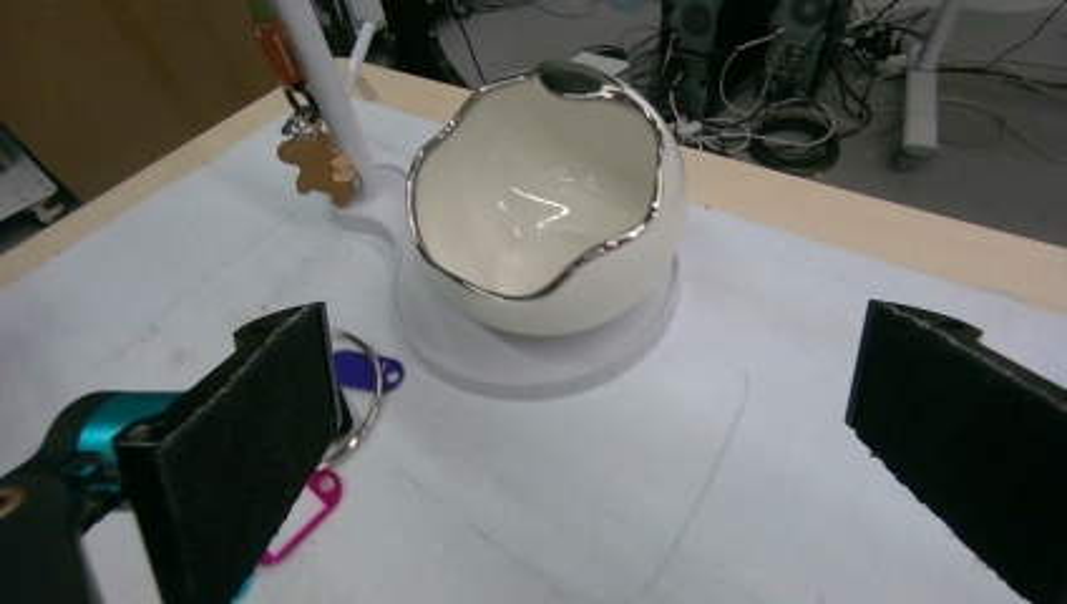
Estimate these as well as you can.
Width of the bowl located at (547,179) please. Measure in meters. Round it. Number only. 0.12
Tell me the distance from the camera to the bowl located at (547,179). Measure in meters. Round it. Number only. 0.31
